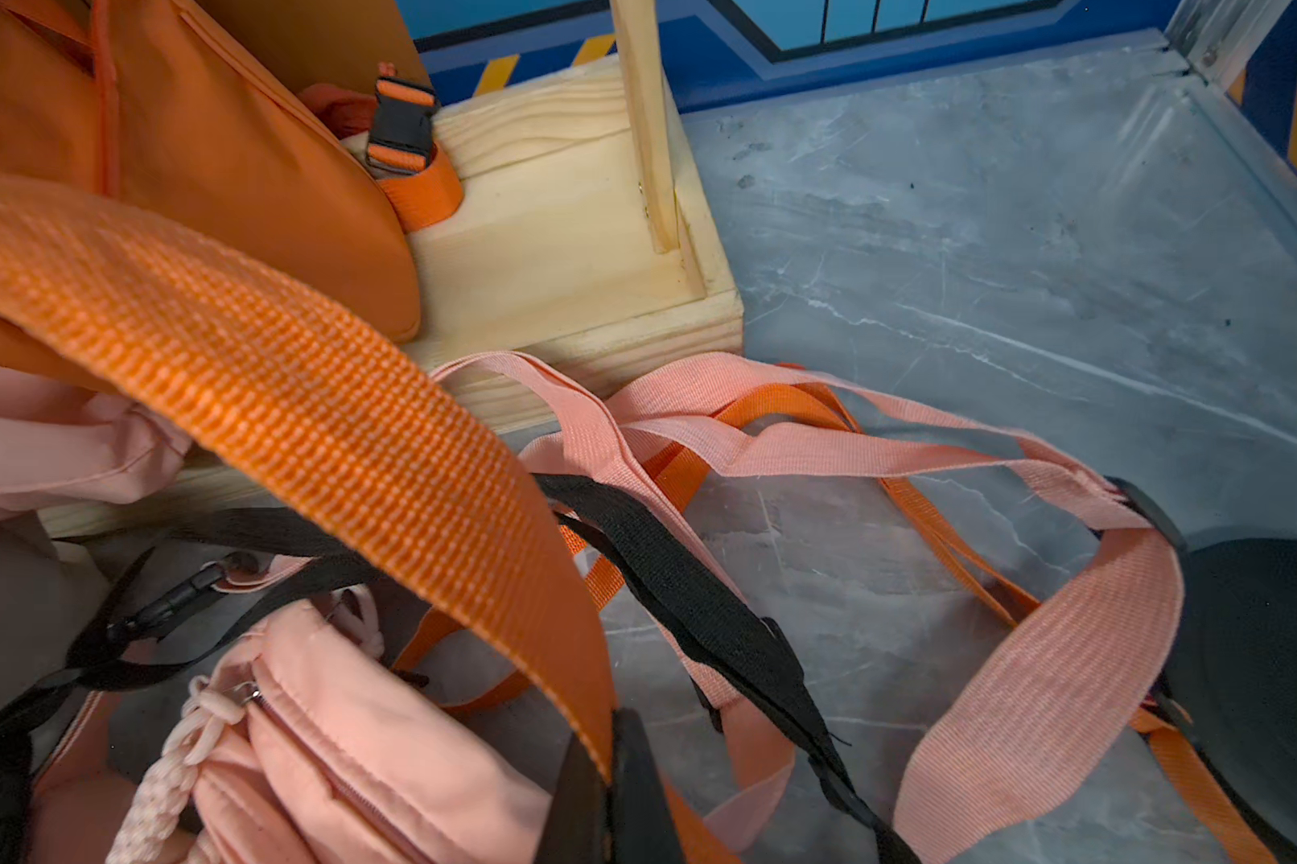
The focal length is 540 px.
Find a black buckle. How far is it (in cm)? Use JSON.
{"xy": [402, 119], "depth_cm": 38.0}
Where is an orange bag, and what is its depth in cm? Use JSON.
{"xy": [134, 109], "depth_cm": 29.8}
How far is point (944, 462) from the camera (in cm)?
21.3
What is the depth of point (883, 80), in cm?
43.0
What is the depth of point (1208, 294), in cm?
28.2
